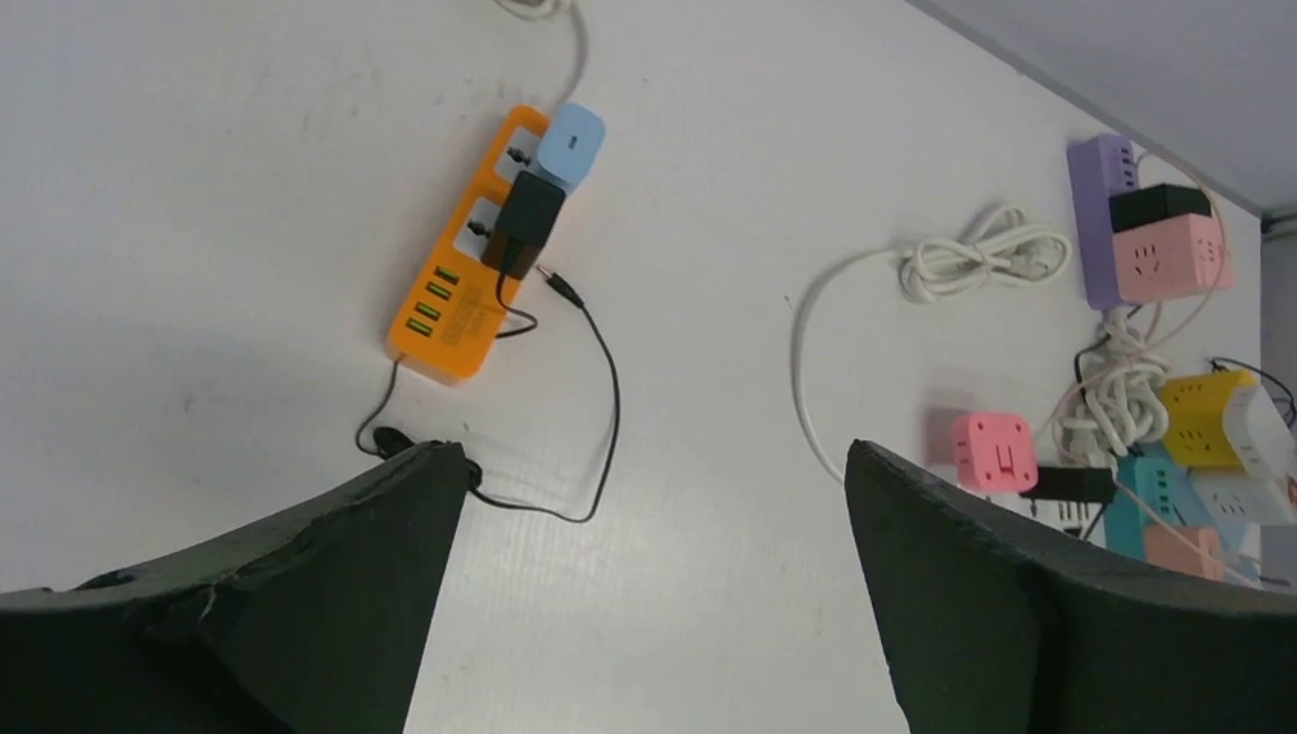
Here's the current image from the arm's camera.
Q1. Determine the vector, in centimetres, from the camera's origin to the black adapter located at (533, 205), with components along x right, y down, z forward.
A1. (-5.9, -8.0, 31.5)

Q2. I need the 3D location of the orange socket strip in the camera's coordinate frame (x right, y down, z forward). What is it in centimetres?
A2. (-10.9, -2.8, 34.4)

